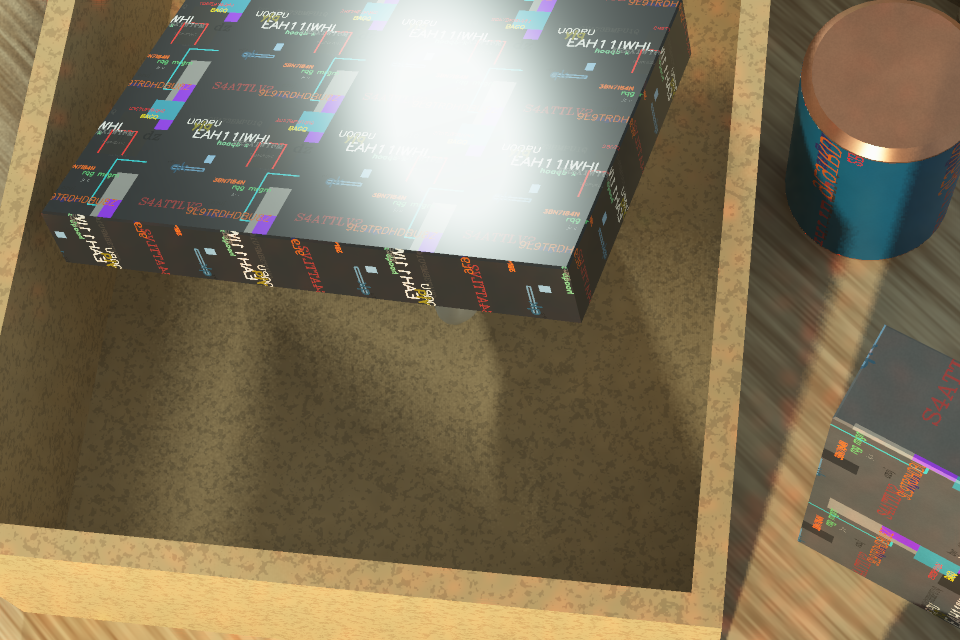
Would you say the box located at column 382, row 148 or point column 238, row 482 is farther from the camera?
Point column 238, row 482.
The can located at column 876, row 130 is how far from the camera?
About 73.6 centimeters.
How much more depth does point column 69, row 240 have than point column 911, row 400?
About 10.8 centimeters.
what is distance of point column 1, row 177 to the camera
About 88.9 centimeters.
